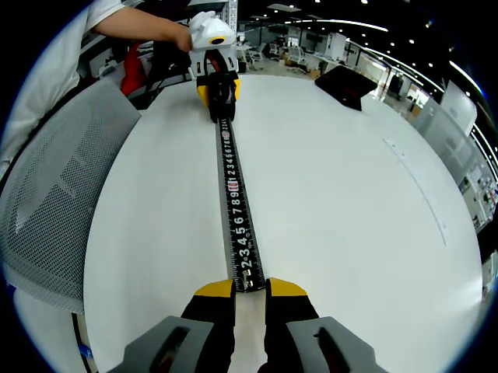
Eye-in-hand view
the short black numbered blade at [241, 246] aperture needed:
2.6cm
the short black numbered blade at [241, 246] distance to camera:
13.6cm
